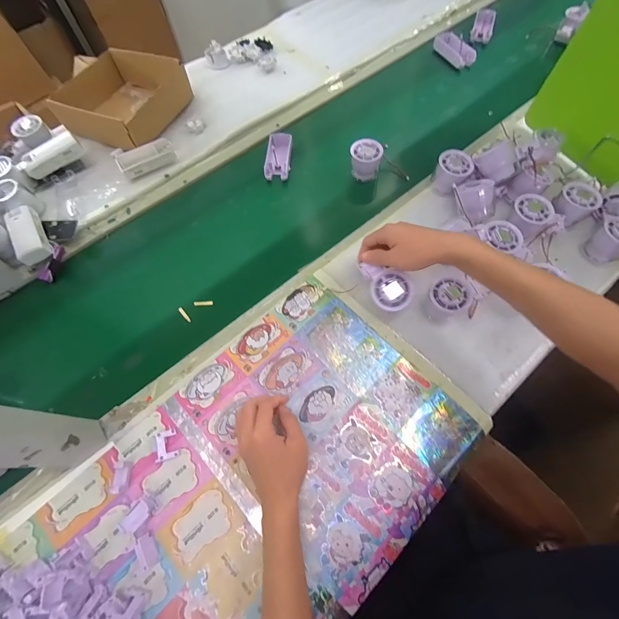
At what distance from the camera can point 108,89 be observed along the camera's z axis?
0.724 m

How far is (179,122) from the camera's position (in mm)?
688

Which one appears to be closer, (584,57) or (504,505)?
(584,57)

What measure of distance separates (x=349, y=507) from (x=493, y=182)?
52.2 cm

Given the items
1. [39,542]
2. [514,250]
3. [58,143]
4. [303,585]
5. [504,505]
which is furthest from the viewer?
[504,505]

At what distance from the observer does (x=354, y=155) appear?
59.8cm

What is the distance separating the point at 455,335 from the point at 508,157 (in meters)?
0.304

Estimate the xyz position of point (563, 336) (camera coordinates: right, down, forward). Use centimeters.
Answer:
(26.5, 2.8, 33.9)

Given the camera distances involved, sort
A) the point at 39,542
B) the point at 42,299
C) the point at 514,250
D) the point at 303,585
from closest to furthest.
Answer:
the point at 303,585, the point at 39,542, the point at 514,250, the point at 42,299

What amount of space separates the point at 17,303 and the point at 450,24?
3.758ft

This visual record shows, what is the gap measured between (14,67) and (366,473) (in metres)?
1.984

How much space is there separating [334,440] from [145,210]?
1.748 ft

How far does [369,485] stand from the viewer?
0.408 metres

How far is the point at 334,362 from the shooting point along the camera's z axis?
470 millimetres

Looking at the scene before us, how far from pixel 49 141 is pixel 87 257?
251 millimetres

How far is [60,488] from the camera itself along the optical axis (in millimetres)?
408

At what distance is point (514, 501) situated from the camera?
677 mm

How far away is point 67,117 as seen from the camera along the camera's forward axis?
650mm

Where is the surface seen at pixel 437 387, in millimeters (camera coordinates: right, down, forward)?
(179, 109, 454)

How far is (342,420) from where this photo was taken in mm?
439

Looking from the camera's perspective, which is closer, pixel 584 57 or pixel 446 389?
pixel 446 389

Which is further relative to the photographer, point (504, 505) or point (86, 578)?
point (504, 505)

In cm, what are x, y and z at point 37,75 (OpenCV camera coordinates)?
(-116.6, -100.5, 139.3)
